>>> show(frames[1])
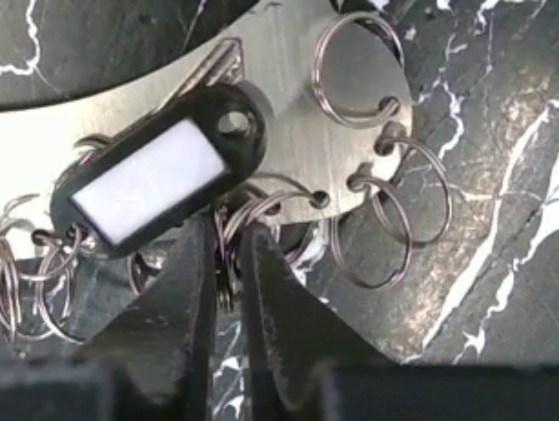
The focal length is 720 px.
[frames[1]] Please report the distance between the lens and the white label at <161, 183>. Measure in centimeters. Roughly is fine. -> 14 cm
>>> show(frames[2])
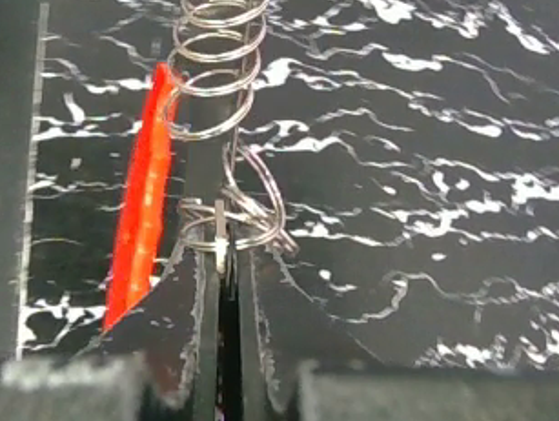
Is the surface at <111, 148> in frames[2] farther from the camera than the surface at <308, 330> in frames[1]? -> Yes
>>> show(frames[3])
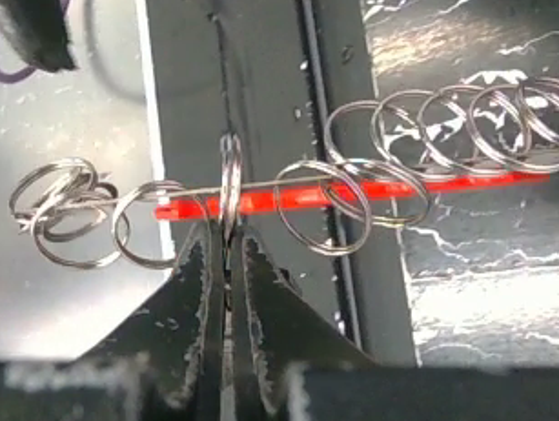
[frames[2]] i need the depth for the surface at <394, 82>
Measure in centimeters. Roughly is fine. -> 58 cm
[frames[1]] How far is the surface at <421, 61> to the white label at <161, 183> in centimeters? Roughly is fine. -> 6 cm
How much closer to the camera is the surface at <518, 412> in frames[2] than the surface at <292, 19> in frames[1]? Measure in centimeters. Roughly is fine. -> 10 cm
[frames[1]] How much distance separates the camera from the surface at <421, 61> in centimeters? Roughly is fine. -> 14 cm
